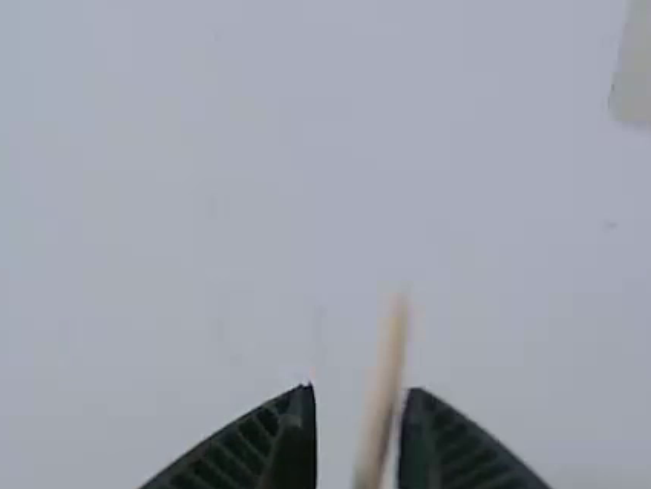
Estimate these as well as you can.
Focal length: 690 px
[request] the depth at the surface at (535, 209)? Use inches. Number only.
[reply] 10.8
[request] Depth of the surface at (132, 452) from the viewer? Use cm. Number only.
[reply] 37.2
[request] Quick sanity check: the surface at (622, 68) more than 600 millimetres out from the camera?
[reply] no
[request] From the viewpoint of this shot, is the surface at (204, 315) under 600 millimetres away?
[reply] yes
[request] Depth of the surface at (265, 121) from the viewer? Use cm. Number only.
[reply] 30.5
